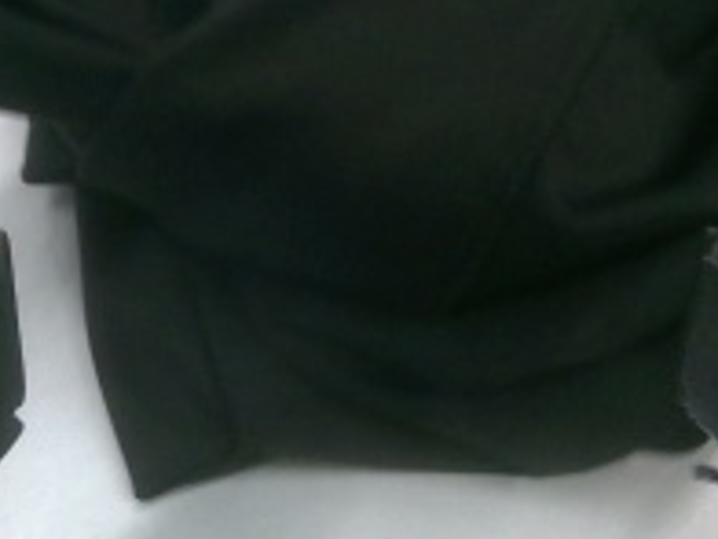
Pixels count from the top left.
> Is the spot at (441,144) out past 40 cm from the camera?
no
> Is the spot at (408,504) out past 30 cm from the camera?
no
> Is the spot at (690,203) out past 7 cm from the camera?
yes
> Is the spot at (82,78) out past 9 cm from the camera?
yes
